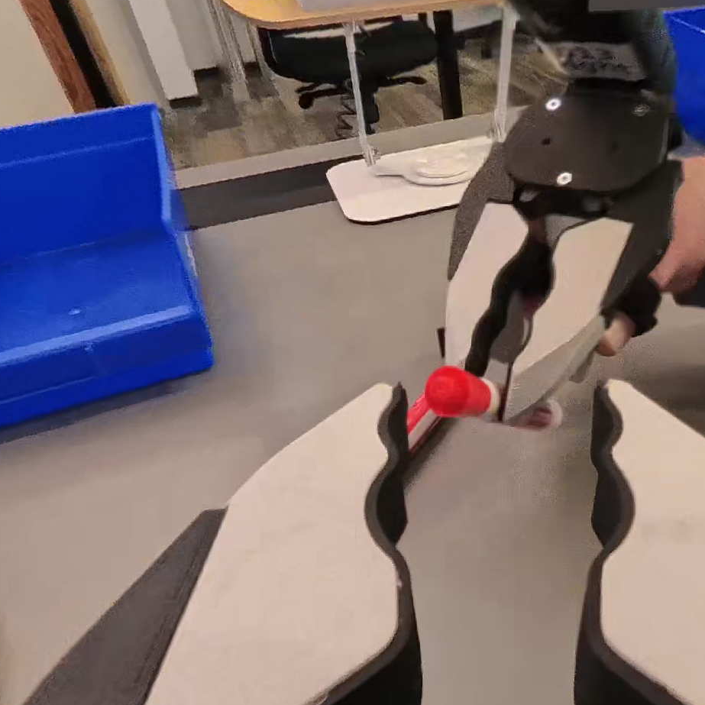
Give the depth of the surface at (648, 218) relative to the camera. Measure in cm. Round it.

Its depth is about 23 cm.

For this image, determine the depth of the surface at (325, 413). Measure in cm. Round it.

Approximately 39 cm.

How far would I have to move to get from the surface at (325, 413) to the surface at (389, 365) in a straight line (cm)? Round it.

Looks like 6 cm.

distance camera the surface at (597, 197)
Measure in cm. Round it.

Maybe 25 cm.

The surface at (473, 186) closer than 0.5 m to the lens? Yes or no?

Yes.

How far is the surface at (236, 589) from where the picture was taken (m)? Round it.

Estimated at 0.08 m.

